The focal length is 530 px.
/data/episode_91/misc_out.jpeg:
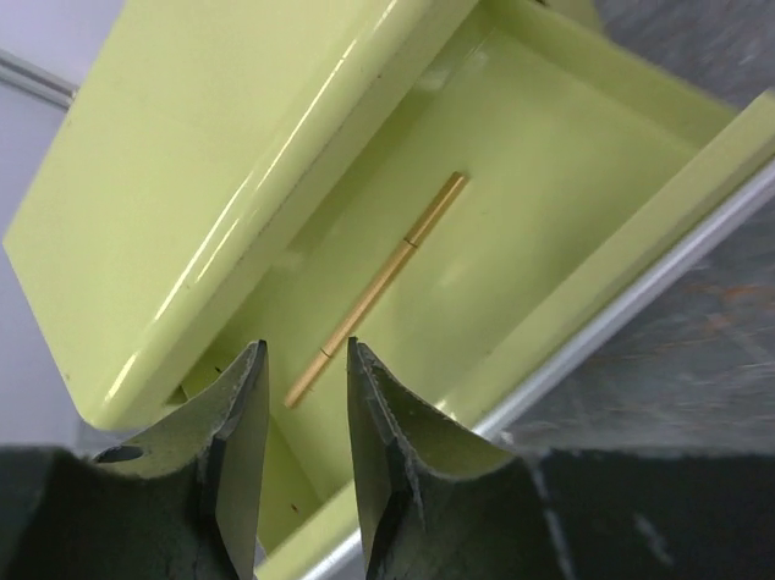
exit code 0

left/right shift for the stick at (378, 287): right: 0.03 m
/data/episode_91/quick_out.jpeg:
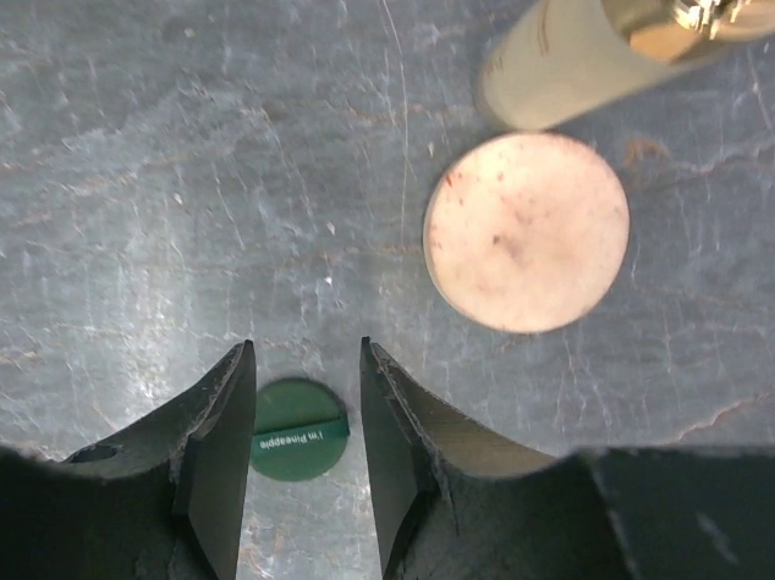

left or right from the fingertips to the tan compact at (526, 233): right
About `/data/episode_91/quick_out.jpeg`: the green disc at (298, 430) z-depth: 0.25 m
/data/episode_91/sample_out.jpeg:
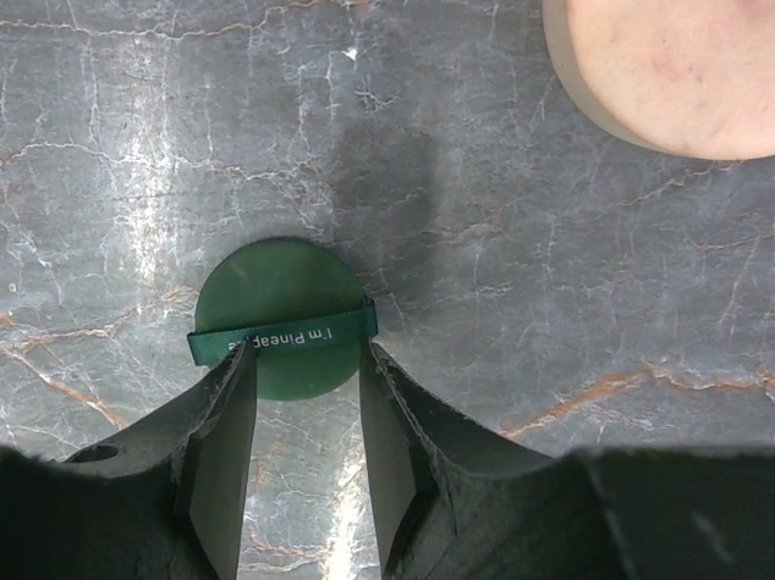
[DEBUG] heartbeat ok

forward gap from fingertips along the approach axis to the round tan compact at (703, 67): 0.03 m
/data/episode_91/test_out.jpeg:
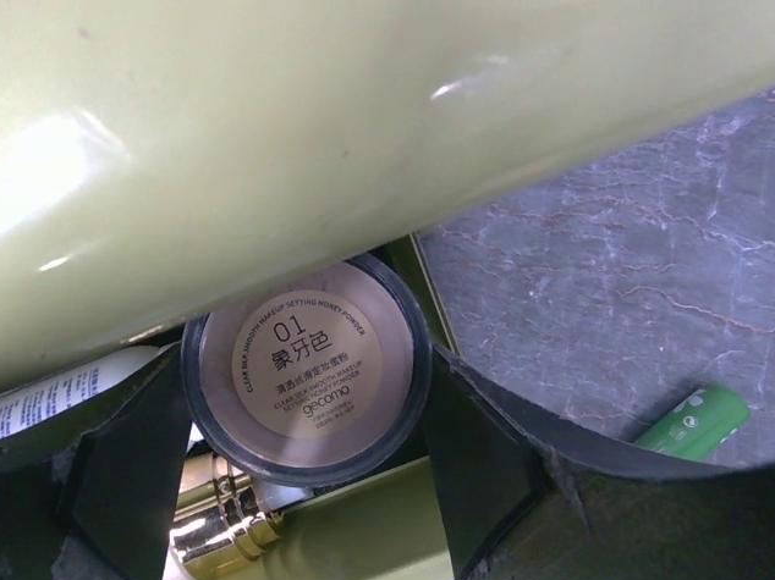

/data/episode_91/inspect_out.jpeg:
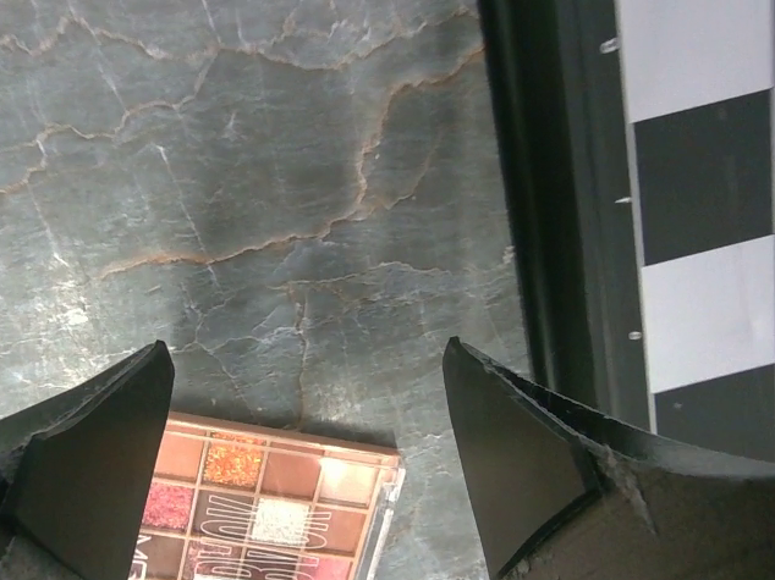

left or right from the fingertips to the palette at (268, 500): left
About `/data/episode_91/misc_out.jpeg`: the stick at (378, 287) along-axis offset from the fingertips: 0.09 m
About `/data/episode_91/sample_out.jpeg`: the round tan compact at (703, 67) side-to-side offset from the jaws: right: 0.09 m
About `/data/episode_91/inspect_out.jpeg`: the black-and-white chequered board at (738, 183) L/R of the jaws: right
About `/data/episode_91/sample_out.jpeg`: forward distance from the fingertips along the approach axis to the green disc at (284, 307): 0.01 m
